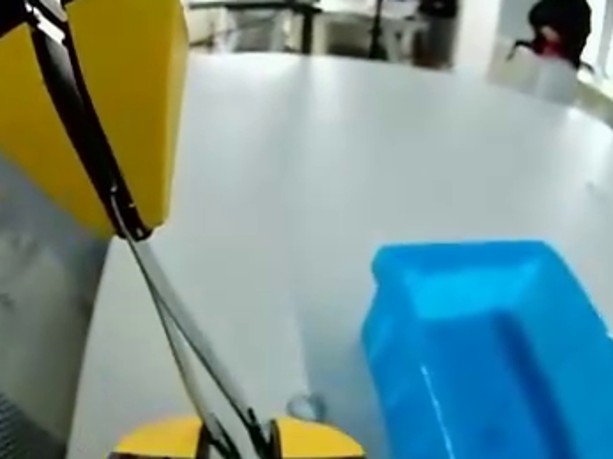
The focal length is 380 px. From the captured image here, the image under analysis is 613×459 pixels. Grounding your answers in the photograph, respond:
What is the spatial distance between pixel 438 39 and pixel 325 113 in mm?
2247

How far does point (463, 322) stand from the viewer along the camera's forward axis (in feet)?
0.665

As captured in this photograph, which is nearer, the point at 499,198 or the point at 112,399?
the point at 112,399

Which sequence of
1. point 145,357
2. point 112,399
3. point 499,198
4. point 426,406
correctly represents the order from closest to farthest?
1. point 426,406
2. point 112,399
3. point 145,357
4. point 499,198

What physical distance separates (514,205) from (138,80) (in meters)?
0.364

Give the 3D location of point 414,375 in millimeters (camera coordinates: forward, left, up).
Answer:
(131, -43, -54)

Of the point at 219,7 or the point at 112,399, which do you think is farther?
the point at 219,7

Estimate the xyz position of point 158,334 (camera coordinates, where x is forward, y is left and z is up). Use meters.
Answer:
(0.175, 0.074, -0.054)

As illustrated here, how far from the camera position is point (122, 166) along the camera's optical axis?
0.189 feet

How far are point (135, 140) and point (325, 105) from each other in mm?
439

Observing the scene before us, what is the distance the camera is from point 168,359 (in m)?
0.165

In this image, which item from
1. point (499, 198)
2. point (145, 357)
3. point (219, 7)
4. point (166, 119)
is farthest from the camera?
point (219, 7)

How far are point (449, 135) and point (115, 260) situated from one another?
0.410 meters

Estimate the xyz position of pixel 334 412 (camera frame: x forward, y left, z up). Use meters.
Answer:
(0.157, -0.016, -0.083)

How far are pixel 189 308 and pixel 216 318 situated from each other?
16mm

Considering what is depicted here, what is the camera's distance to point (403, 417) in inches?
5.35

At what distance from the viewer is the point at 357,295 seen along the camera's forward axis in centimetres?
21.6

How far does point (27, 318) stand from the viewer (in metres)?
0.157

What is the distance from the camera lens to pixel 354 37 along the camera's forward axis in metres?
2.365

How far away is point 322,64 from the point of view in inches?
25.50

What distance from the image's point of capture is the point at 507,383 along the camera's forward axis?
17.2cm

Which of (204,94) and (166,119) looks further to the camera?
(204,94)

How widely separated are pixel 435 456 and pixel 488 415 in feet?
0.233
